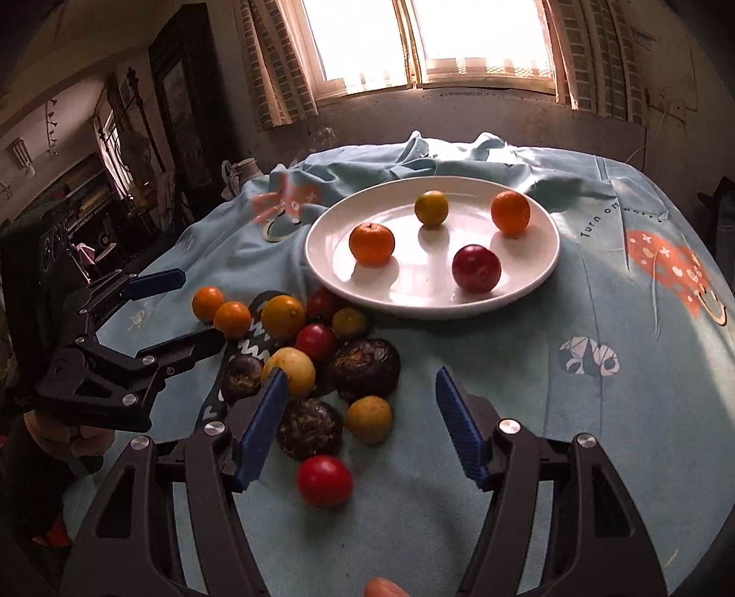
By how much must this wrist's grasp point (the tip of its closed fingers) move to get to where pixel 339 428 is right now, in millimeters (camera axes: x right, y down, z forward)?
(-16, 40, 27)

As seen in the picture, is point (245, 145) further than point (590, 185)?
Yes

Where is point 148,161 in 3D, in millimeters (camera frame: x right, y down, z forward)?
(-1783, -1140, 1614)

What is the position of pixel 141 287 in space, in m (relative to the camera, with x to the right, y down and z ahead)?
(-0.182, -0.010, 0.179)

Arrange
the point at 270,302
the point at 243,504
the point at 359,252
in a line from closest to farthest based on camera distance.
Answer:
the point at 243,504 → the point at 270,302 → the point at 359,252

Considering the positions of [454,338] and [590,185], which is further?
[590,185]

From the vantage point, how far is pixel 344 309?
21.3 centimetres

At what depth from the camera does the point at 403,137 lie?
103.1 cm

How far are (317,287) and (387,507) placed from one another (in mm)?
194

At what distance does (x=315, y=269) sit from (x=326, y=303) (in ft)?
0.105

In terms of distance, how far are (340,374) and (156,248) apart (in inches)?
82.45

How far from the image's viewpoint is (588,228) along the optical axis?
0.246 m

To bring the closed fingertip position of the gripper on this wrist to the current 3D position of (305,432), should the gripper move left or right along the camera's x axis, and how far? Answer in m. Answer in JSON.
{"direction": "left", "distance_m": 0.035}

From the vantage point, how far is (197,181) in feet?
4.910

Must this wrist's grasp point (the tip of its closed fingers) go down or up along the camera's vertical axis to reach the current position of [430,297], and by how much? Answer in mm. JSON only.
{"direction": "up", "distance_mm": 38}

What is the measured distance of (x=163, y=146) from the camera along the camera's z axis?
1.438m

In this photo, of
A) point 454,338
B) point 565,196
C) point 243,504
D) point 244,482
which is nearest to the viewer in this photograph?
point 244,482

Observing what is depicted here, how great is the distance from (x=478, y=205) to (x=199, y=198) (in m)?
1.882

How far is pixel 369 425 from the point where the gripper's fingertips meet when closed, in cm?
3.7

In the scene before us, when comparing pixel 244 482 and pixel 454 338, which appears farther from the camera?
pixel 454 338

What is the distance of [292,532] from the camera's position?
117 mm

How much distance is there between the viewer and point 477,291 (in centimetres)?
20.8

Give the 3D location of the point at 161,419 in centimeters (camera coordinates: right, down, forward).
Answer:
(-18.2, 10.8, 18.9)

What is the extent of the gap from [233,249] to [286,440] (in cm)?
29.3

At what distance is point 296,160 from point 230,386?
1191 millimetres

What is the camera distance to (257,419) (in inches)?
3.23

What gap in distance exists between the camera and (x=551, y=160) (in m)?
0.405
